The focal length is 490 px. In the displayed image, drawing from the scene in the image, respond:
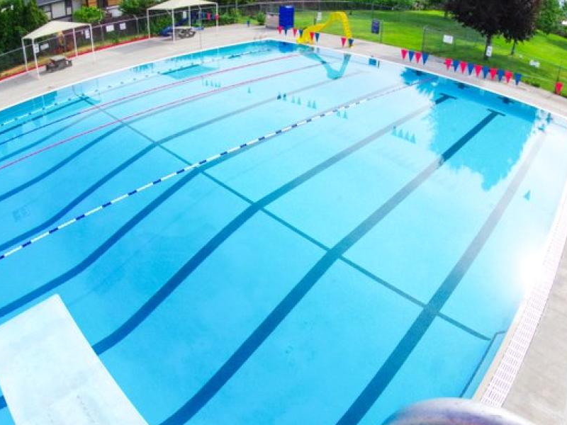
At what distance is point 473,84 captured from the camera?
63.1 feet

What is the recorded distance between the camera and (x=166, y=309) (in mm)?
8581

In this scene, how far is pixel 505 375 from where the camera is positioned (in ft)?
23.0

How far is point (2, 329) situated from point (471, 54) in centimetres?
2218

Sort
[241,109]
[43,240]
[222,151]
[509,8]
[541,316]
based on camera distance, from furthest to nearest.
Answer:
[509,8] → [241,109] → [222,151] → [43,240] → [541,316]

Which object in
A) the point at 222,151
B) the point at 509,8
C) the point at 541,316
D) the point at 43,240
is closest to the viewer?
the point at 541,316

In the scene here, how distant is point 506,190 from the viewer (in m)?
12.2

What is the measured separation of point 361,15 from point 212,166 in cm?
2311

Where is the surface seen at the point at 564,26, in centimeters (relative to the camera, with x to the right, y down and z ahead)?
(1922, -1272, 3303)

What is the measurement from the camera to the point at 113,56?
2135 cm

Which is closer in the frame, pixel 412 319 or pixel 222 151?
pixel 412 319

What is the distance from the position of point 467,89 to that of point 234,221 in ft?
41.7

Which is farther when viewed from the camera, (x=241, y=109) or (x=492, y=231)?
(x=241, y=109)

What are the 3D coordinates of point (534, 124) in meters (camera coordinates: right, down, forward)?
(8.41, -2.95, 16.20)

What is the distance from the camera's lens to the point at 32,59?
2012cm

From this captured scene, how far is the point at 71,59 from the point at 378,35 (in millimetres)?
15217

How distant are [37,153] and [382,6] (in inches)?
1088

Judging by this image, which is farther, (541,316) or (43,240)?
(43,240)

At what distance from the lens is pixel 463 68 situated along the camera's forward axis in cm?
2038

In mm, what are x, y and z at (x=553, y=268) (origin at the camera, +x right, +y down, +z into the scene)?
(5092, 1064, 9126)

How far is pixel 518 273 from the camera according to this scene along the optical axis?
30.8 ft

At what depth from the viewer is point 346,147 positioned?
546 inches

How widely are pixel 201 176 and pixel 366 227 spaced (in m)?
4.34
